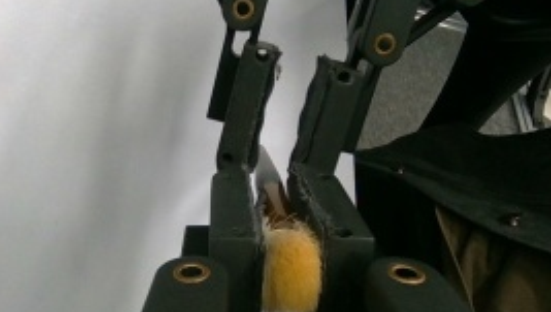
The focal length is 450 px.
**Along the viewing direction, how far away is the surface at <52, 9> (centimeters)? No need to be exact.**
26 centimeters

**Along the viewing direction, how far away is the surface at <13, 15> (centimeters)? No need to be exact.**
25 centimeters

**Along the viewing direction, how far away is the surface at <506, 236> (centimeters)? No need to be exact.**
34 centimeters

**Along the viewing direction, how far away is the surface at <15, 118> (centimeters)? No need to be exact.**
22 centimeters

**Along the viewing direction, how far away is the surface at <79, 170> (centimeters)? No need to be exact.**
21 centimeters

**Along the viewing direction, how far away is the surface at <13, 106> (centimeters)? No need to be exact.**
22 centimeters

